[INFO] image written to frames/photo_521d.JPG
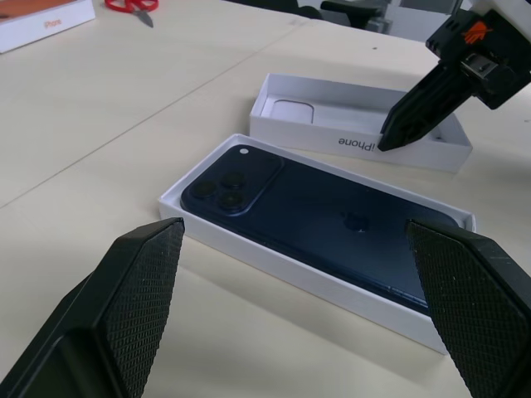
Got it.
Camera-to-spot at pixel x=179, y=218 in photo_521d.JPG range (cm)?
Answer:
Roughly 9.8 cm from the viewpoint.
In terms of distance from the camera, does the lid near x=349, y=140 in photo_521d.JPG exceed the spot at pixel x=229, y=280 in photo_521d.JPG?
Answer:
yes
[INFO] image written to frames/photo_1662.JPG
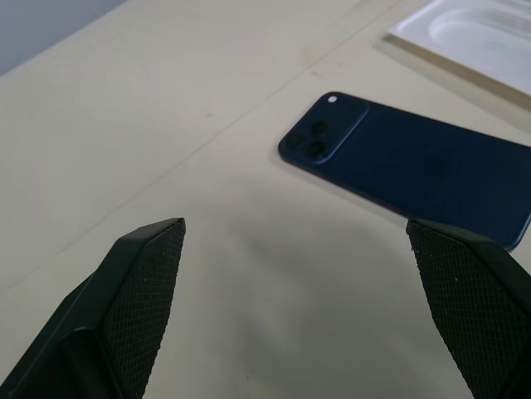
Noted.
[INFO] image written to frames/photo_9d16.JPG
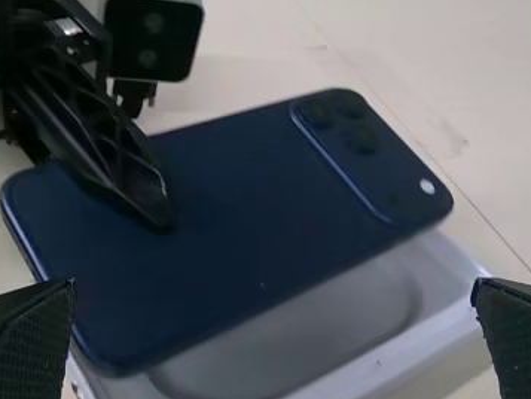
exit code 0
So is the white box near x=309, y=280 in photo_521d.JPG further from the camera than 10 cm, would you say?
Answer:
yes
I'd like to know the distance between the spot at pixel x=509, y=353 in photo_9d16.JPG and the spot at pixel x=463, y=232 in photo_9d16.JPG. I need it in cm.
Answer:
The distance is about 24.2 cm.
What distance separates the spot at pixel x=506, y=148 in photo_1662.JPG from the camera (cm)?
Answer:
It's roughly 18.7 cm from the lens.
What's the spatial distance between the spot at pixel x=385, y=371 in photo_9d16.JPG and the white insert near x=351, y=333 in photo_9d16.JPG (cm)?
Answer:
Looks like 2.0 cm.
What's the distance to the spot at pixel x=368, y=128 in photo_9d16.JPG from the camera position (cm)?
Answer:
25.5 cm.
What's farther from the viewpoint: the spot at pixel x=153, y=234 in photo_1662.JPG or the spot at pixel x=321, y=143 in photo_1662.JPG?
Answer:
The spot at pixel x=321, y=143 in photo_1662.JPG, I'd say.
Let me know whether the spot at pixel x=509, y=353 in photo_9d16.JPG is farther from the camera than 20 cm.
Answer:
no
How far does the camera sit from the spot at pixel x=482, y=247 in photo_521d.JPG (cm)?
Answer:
That's 7.2 cm.
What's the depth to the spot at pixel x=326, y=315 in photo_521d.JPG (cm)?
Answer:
The camera is 16.5 cm from the spot at pixel x=326, y=315 in photo_521d.JPG.
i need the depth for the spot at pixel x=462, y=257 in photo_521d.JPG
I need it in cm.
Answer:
Maybe 7.3 cm.
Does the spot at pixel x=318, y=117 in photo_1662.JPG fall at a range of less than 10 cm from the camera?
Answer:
no
